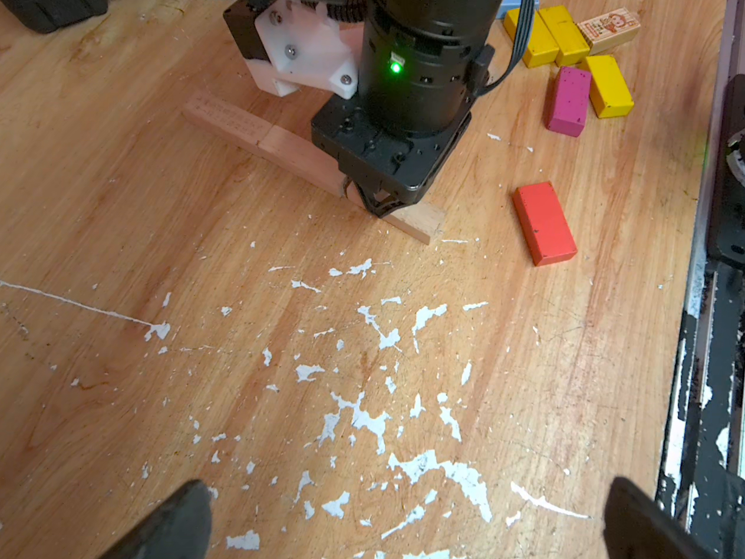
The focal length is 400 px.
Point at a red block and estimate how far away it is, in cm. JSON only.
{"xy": [548, 235], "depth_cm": 30.5}
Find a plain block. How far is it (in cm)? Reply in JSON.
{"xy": [567, 107], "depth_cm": 35.1}
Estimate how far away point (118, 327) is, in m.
0.275
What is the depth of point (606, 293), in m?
0.306
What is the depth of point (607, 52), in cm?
40.0
